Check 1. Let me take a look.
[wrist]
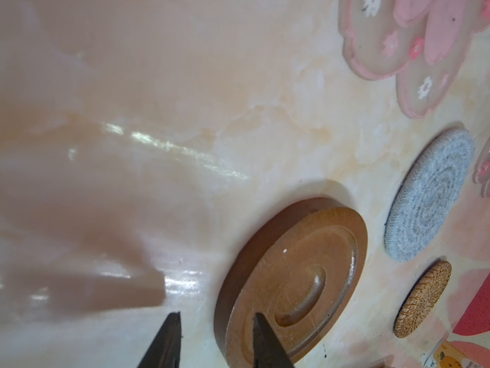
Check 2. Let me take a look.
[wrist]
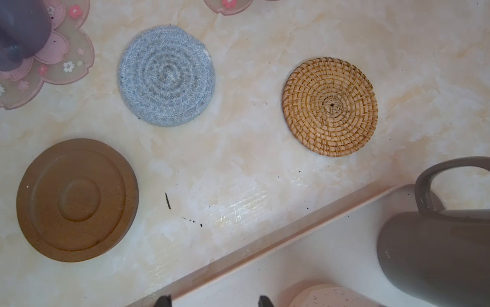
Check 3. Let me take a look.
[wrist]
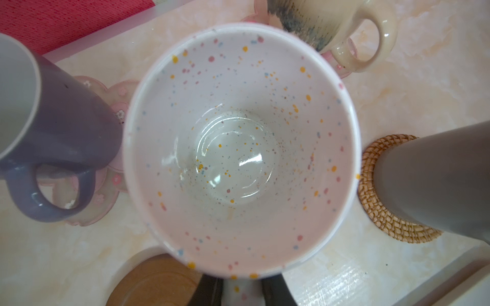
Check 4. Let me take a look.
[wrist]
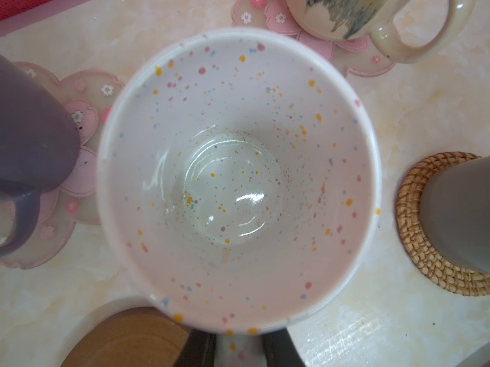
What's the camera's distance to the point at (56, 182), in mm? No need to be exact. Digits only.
146
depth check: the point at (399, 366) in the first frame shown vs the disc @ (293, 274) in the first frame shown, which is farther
point at (399, 366) in the first frame shown
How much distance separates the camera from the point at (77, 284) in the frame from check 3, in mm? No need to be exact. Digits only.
166
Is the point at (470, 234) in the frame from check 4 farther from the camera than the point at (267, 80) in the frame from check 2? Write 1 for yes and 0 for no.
0
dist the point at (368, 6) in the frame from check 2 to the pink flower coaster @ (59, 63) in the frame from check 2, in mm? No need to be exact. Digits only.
369
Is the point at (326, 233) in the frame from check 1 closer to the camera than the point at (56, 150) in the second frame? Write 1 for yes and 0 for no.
1
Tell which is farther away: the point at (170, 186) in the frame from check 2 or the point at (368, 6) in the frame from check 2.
point at (368, 6) in the frame from check 2
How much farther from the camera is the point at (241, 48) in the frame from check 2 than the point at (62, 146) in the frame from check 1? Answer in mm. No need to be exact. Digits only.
229
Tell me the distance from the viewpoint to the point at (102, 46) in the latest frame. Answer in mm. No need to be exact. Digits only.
173
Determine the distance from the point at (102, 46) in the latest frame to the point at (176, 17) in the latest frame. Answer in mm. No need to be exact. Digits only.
70
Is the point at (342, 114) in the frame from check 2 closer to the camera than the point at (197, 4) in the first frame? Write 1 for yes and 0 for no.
0
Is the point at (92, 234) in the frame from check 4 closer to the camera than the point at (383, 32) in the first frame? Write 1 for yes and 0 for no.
0
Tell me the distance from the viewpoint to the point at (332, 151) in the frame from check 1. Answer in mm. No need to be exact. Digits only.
129
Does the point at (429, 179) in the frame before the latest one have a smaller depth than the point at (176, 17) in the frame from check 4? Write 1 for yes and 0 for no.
1
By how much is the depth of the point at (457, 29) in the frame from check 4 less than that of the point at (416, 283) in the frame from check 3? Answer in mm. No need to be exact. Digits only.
53
